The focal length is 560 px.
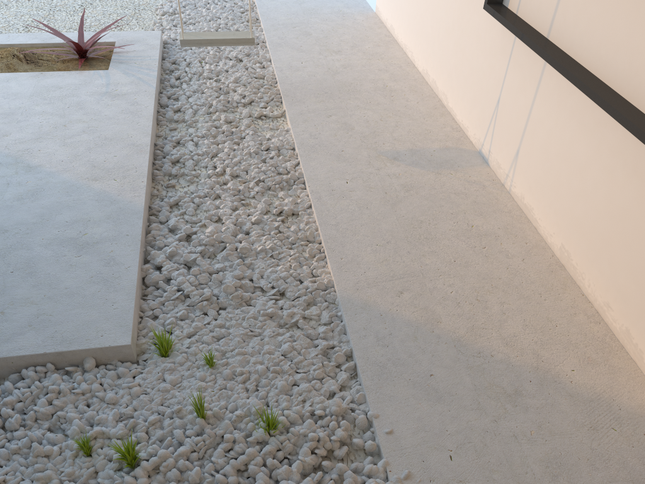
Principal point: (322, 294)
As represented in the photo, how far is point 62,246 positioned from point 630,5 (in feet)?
8.03

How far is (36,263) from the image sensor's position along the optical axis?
237 centimetres

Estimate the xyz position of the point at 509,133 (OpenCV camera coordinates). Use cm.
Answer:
(100, -85, 296)

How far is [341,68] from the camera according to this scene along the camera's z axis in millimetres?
4181

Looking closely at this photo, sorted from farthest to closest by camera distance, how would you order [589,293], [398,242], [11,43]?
1. [11,43]
2. [398,242]
3. [589,293]

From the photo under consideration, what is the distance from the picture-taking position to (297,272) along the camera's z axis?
2.52 m

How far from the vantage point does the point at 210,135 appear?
134 inches

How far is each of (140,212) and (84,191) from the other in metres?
0.36

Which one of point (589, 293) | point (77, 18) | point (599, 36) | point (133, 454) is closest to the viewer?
point (133, 454)

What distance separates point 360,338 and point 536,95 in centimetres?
151

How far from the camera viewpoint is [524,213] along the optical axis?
9.45 feet

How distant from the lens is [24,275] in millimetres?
2307

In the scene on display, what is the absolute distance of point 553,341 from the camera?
223 centimetres

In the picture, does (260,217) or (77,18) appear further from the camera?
(77,18)

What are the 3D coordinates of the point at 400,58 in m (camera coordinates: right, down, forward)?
(0.62, -1.86, 4.37)

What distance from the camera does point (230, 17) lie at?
4.95 meters

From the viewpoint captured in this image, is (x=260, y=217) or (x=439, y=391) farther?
(x=260, y=217)

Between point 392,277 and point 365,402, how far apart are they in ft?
2.20

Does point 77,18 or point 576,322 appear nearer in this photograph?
point 576,322

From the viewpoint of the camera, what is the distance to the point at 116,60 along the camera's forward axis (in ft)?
13.1

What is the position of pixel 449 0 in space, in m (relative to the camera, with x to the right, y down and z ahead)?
(0.81, -1.88, 3.55)

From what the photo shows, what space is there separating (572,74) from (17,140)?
284 centimetres

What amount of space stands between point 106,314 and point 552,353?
175 cm
